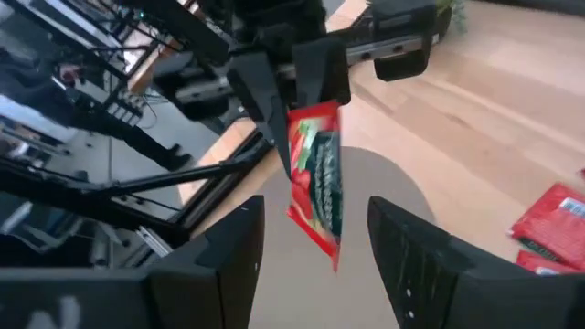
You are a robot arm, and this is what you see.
Figure out the distance from the fingertips to the red tea sachet at x=316, y=183.
Answer: About 2.5 centimetres
